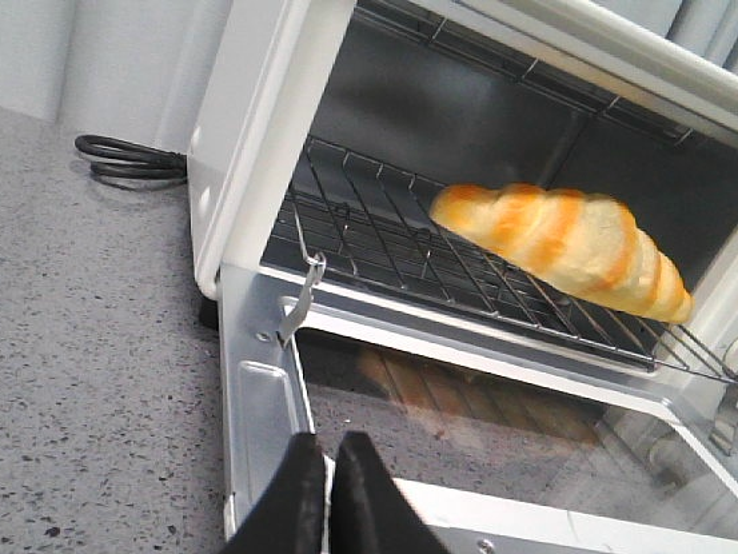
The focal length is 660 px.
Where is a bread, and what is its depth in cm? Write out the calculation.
Location: (574, 239)
Edge pixels: (437, 197), (678, 274)
Apparent size = √((678 − 437)² + (274 − 197)²) = 253 px
Physical size ≈ 13.7 cm
Depth = focal length × physical size ÷ apparent size = 660 × 13.7 ÷ 253 = 35.7 cm
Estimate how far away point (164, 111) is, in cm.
56.3
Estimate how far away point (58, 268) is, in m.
0.333
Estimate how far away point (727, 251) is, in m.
0.383
